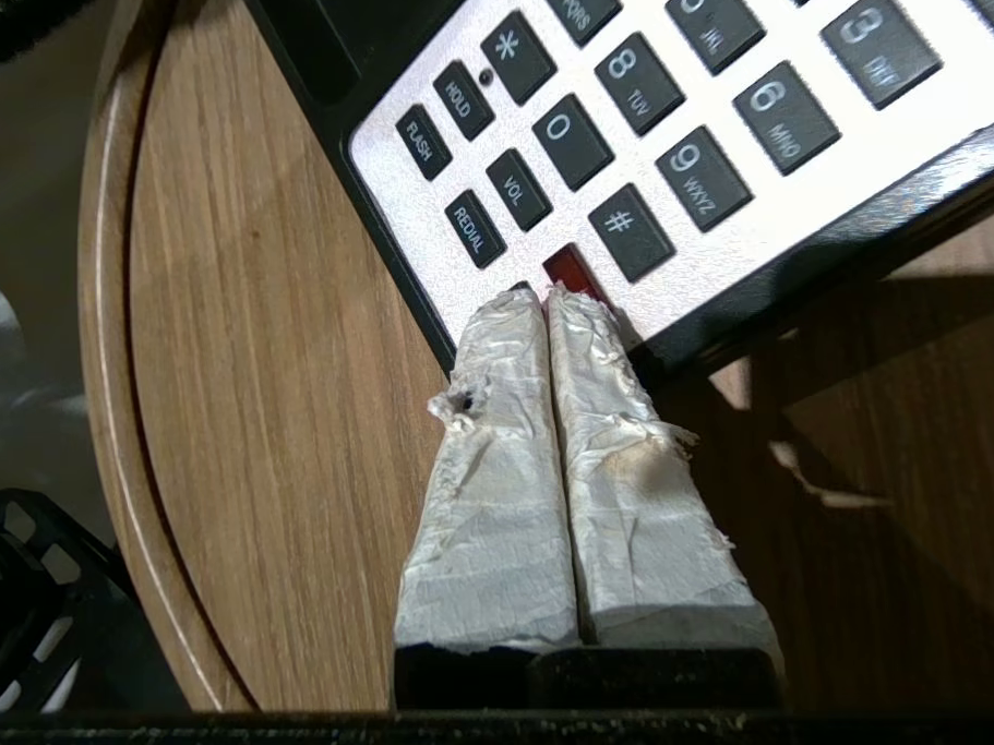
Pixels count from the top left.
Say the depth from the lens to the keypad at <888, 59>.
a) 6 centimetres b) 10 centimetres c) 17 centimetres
b) 10 centimetres
